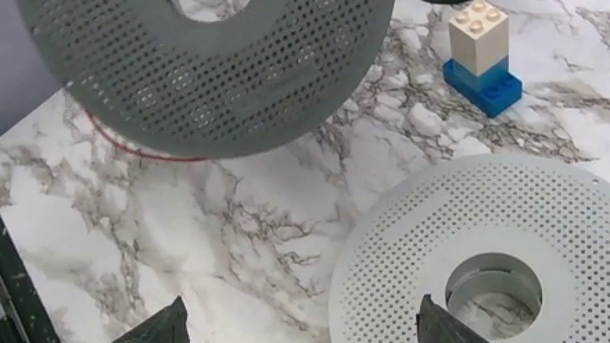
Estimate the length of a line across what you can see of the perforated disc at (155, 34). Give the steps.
True size ≈ 18.3 cm
Opposite edges: (32, 34), (384, 34)
Size in pixels = 384 − 32 = 352 px
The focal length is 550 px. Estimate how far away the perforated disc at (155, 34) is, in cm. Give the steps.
Depth = focal length × true size / size in pixels = 550 × 18.3 / 352 = 28.6 cm
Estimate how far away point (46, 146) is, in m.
0.608
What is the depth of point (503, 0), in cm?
51.1
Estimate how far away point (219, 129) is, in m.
0.297
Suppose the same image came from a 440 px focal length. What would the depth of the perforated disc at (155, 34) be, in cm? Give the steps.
Depth = focal length × true size / size in pixels = 440 × 18.3 / 352 = 22.9 cm
